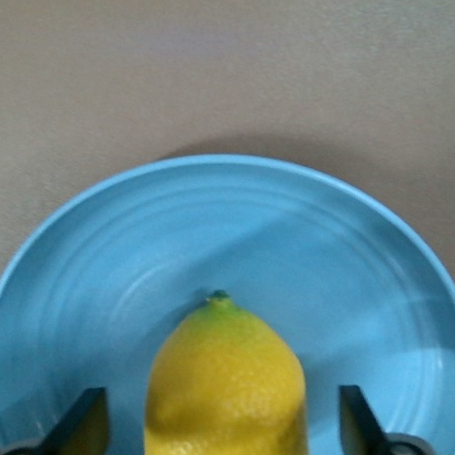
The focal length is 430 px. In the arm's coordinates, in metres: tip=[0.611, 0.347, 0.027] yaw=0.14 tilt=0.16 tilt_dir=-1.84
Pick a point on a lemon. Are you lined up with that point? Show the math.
Lemon: at (225, 439)
Spot straight below the gripper: (224, 395)
Error right in the image ≈ 0.004 m
Error up in the image ≈ 0.007 m, after correcting for the viewing angle (in raw pixels, the point is below the landing spot)
Image right, in the arm's axes = (cos(yaw), sin(yaw)) = (cos(0.14), sin(0.14)) = (0.990, 0.140)
Image up, in the arm's axes = (-sin(yaw), cos(yaw)) = (-0.140, 0.990)
Move = error right · image right + error up · image up = 0.004 · (0.990, 0.140) + 0.007 · (-0.140, 0.990) = (0.003, 0.007) m
Goal = tip + move = (0.611, 0.347) + (0.003, 0.007) = (0.614, 0.354) m
Distance to move = √(0.003² + 0.007²) = 0.008 m
Lined up (within 0.02 m)? 0.008 < 0.02, so yes
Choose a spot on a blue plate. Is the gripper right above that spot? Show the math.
Blue plate: at (307, 252)
Spot straight below the gripper: (224, 395)
Error right in the image ≈ 0.033 m
Error up in the image ≈ 0.052 m
Image right, in the arm's axes = (cos(yaw), sin(yaw)) = (cos(0.14), sin(0.14)) = (0.990, 0.140)
Image up, in the arm's axes = (-sin(yaw), cos(yaw)) = (-0.140, 0.990)
Move = error right · image right + error up · image up = 0.033 · (0.990, 0.140) + 0.052 · (-0.140, 0.990) = (0.025, 0.056) m
Goal = tip + move = (0.611, 0.347) + (0.025, 0.056) = (0.636, 0.403) m
Distance to move = √(0.025² + 0.056²) = 0.061 m
Lined up (within 0.02 m)? 0.061 ≥ 0.02, so no
